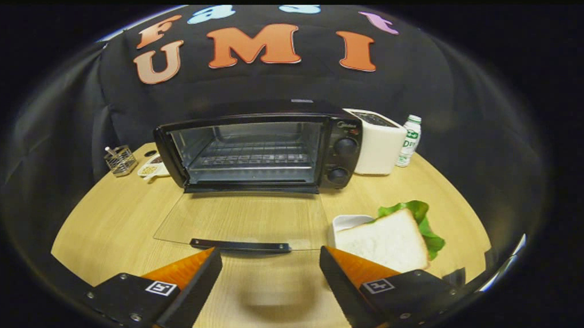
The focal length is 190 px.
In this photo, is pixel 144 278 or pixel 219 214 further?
pixel 219 214

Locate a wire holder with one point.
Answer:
(120, 160)

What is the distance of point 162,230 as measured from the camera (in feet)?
0.949

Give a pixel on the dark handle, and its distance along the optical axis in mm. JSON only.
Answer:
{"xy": [240, 245], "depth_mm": 268}

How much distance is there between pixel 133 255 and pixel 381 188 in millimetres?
581

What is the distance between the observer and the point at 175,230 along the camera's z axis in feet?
0.960

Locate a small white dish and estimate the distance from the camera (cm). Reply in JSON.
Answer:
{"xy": [153, 170], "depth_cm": 48.5}

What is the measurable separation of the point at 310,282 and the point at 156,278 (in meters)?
0.223

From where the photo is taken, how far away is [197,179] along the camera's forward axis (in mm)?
396

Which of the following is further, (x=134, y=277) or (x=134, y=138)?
(x=134, y=138)

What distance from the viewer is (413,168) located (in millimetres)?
526

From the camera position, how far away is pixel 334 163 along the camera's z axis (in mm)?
342

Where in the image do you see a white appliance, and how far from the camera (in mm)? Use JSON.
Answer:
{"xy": [377, 143], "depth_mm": 398}

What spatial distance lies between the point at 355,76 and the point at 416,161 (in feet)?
1.591

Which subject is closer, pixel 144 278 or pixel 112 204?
pixel 144 278

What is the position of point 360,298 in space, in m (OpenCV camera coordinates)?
(0.035, 0.070, 0.062)

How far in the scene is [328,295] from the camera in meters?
0.196

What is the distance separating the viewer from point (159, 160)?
54.7 centimetres

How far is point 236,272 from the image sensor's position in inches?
9.00

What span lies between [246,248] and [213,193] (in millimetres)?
195

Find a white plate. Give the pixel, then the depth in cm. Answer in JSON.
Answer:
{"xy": [345, 222], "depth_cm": 28.5}

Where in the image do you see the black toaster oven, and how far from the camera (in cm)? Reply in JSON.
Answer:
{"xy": [266, 146], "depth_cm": 52.4}

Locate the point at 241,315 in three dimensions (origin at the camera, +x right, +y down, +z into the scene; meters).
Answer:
(-0.061, 0.227, 0.159)
